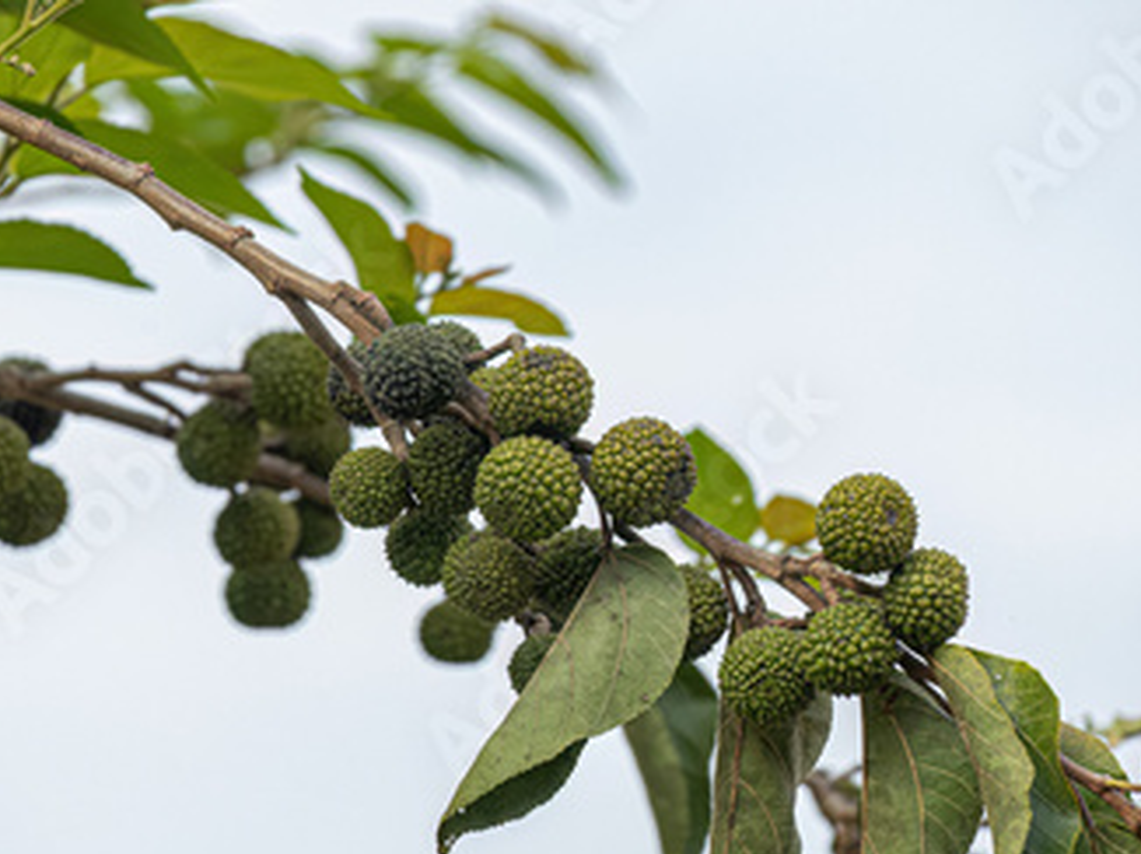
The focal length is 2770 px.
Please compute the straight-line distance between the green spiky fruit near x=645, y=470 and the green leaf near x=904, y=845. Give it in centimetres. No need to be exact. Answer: approx. 9cm
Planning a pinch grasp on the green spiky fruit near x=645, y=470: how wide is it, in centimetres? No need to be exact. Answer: approx. 2cm
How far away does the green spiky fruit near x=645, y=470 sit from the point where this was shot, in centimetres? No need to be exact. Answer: approx. 56cm
